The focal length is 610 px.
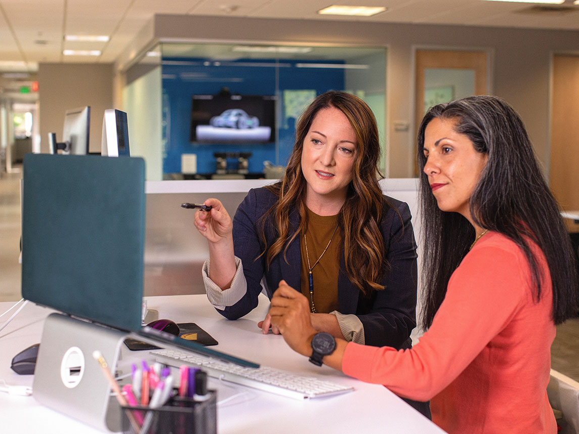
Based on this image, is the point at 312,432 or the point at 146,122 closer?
the point at 312,432

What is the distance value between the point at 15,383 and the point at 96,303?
1.24ft

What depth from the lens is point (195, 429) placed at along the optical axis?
32.5 inches

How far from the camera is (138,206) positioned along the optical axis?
96 centimetres

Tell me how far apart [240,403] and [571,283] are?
707 millimetres

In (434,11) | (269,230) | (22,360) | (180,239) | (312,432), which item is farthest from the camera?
(434,11)

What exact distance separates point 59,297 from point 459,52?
24.6 ft

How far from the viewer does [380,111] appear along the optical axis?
776 centimetres

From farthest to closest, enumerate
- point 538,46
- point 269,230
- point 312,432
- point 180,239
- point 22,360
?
point 538,46
point 180,239
point 269,230
point 22,360
point 312,432

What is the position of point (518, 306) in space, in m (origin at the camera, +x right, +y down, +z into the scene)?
(0.44, 0.17, 1.18)

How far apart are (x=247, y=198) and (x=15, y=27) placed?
26.2ft

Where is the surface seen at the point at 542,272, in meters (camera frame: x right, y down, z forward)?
(0.49, 0.11, 1.19)

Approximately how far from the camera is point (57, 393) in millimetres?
1102

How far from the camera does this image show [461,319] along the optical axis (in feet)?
3.69

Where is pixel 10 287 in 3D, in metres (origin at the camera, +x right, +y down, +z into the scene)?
(-2.60, 0.66, 5.70)

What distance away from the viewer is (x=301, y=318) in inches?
49.8

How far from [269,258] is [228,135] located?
615cm

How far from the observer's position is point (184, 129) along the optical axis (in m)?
7.70

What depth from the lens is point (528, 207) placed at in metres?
1.25

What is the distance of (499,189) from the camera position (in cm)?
123

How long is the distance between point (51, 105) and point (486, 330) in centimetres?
1405

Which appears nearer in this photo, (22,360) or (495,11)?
(22,360)

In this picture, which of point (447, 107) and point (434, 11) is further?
point (434, 11)
